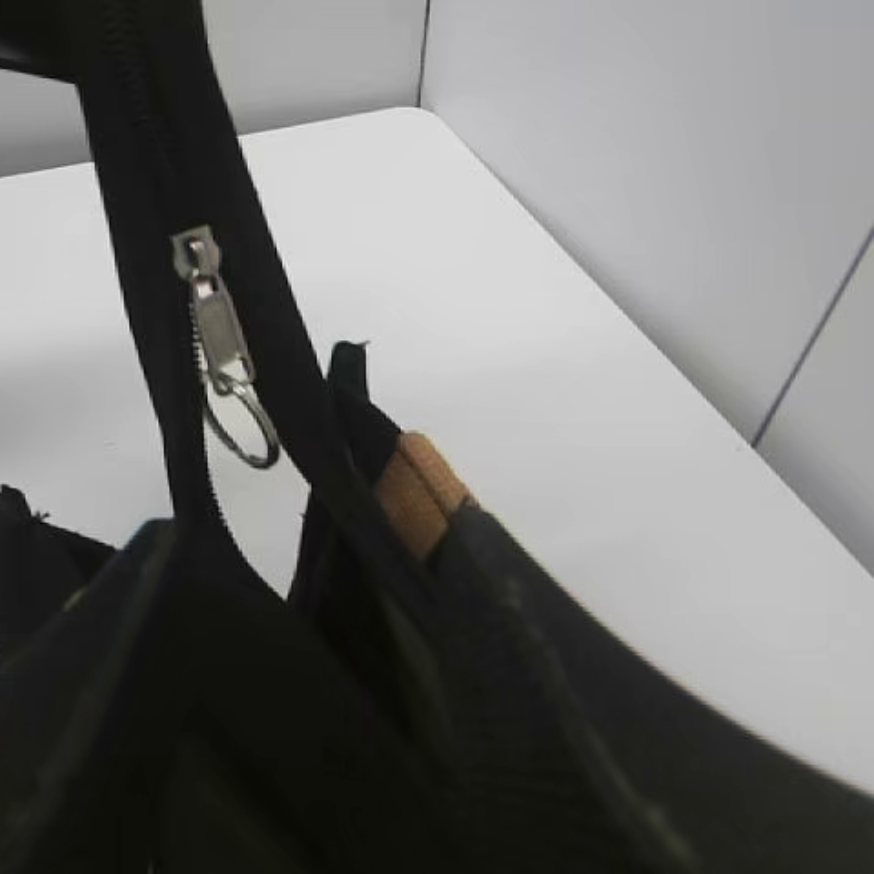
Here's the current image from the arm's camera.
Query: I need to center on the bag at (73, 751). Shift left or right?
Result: Left
